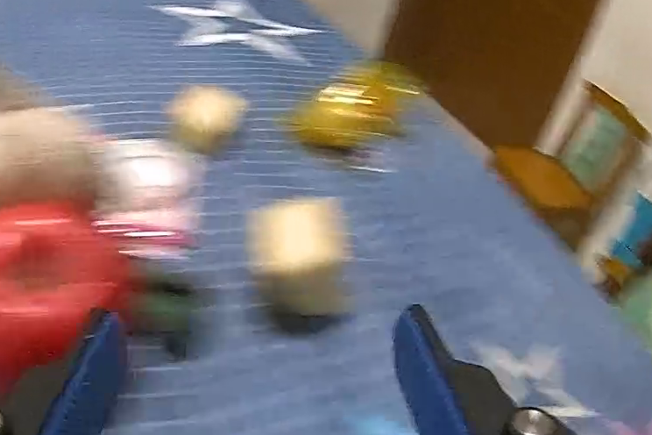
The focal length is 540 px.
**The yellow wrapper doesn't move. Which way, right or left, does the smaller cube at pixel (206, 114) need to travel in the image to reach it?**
Right

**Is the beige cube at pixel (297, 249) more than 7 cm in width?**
No

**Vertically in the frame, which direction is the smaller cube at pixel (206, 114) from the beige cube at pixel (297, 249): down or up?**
Up

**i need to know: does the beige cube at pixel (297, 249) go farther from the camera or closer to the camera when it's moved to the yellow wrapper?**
Farther

